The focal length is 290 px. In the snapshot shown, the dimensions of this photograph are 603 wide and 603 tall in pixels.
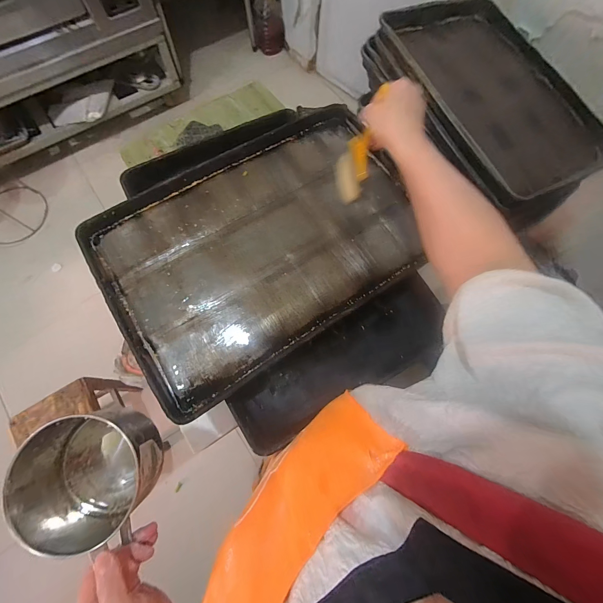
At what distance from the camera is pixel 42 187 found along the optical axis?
58.29 inches

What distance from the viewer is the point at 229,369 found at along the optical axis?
1.490 feet

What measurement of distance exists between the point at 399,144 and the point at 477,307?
0.238 meters

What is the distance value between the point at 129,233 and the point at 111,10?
127.2cm

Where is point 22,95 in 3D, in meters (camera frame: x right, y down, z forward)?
(-1.240, -0.916, 1.291)

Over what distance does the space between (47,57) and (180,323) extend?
1570 mm

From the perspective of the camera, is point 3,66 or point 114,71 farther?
point 114,71

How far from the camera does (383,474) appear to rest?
22.8cm

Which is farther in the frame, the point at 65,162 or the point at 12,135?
the point at 65,162

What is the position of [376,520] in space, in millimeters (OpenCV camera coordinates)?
(54, 158, 209)

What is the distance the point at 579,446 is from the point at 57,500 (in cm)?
51.1

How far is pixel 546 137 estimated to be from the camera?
638 millimetres

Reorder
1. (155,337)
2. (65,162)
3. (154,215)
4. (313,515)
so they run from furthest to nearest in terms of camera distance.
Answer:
(65,162), (154,215), (155,337), (313,515)

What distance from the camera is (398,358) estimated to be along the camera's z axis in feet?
1.719

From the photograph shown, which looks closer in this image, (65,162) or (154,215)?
(154,215)

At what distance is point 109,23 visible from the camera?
1170mm

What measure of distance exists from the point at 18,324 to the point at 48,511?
58.20 inches

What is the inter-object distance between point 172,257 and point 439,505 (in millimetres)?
490

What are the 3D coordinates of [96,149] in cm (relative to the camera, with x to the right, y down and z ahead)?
(-108.1, -79.9, 153.1)

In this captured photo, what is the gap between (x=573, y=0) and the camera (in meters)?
0.662

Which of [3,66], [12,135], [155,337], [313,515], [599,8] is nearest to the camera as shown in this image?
[313,515]

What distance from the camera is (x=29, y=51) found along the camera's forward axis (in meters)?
1.191

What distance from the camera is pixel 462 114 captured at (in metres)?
0.666
